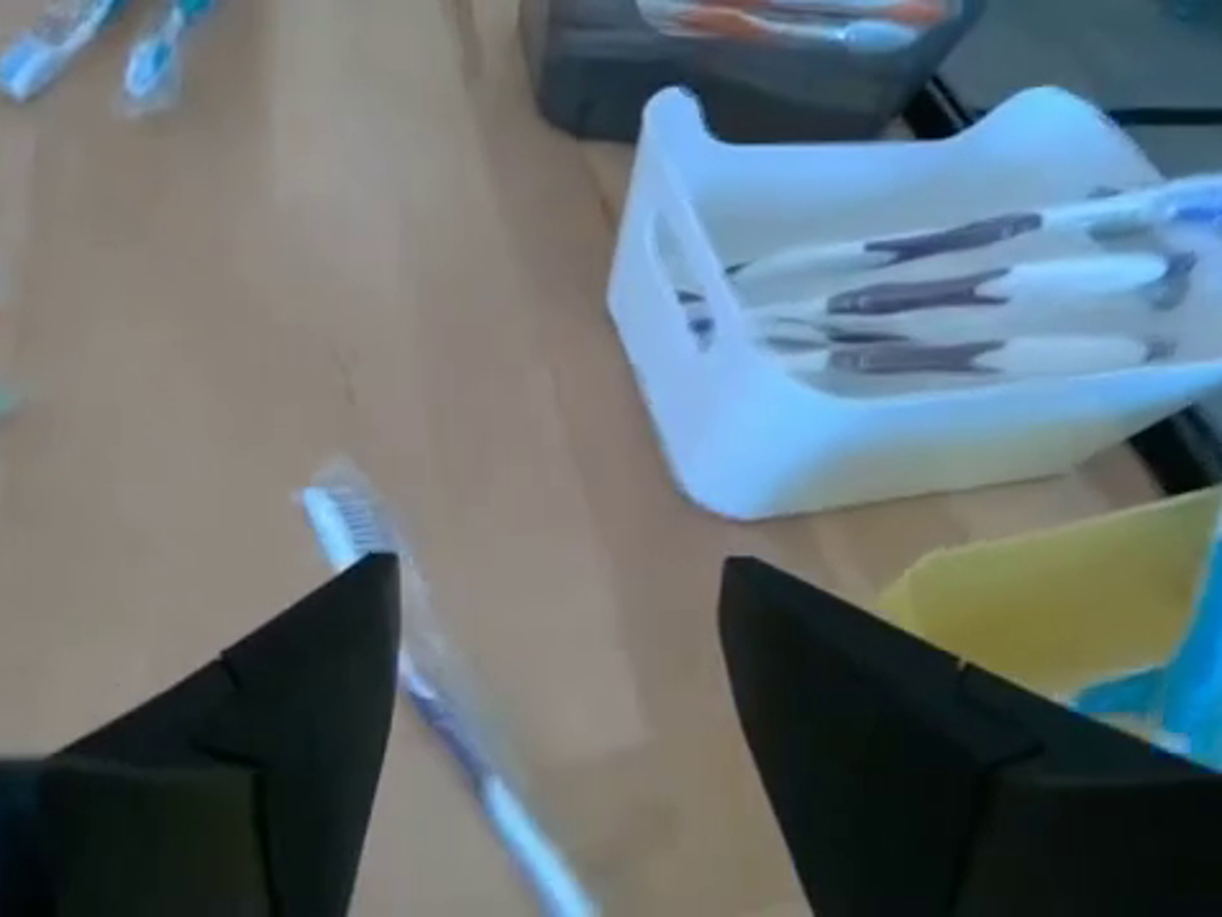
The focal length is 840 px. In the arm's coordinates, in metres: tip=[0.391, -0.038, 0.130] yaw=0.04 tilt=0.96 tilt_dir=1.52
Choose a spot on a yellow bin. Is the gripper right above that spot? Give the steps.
Yellow bin: at (1054, 605)
Spot straight below the gripper: (458, 812)
Offset right in the image ~ 0.184 m
Offset up in the image ~ 0.060 m
Image right, in the arm's axes = (cos(yaw), sin(yaw)) = (cos(0.04), sin(0.04)) = (0.999, 0.040)
Image up, in the arm's axes = (-sin(yaw), cos(yaw)) = (-0.040, 0.999)
Move = offset right * image right + offset up * image up = 0.184 * (0.999, 0.040) + 0.060 * (-0.040, 0.999) = (0.181, 0.067) m
New position = tip + move = (0.391, -0.038) + (0.181, 0.067) = (0.572, 0.029) m
Length of the move = sqrt(0.181**2 + 0.067**2) = 0.193 m
Lined up (within 0.02 m)? 0.193 >= 0.02, so no
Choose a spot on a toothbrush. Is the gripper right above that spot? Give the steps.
Toothbrush: at (349, 521)
Spot straight below the gripper: (458, 812)
Offset right in the image ~ -0.038 m
Offset up in the image ~ 0.084 m
Image right, in the arm's axes = (cos(yaw), sin(yaw)) = (cos(0.04), sin(0.04)) = (0.999, 0.040)
Image up, in the arm's axes = (-sin(yaw), cos(yaw)) = (-0.040, 0.999)
Move = offset right * image right + offset up * image up = -0.038 * (0.999, 0.040) + 0.084 * (-0.040, 0.999) = (-0.041, 0.082) m
New position = tip + move = (0.391, -0.038) + (-0.041, 0.082) = (0.350, 0.044) m
Length of the move = sqrt((-0.041)**2 + 0.082**2) = 0.092 m
Lined up (within 0.02 m)? 0.092 >= 0.02, so no
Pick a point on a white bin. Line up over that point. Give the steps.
White bin: at (782, 446)
Spot straight below the gripper: (458, 812)
Offset right in the image ~ 0.090 m
Offset up in the image ~ 0.095 m
Image right, in the arm's axes = (cos(yaw), sin(yaw)) = (cos(0.04), sin(0.04)) = (0.999, 0.040)
Image up, in the arm's axes = (-sin(yaw), cos(yaw)) = (-0.040, 0.999)
Move = offset right * image right + offset up * image up = 0.090 * (0.999, 0.040) + 0.095 * (-0.040, 0.999) = (0.086, 0.099) m
New position = tip + move = (0.391, -0.038) + (0.086, 0.099) = (0.477, 0.061) m
Length of the move = sqrt(0.086**2 + 0.099**2) = 0.131 m
Already lined up (within 0.02 m)? 0.131 >= 0.02, so no
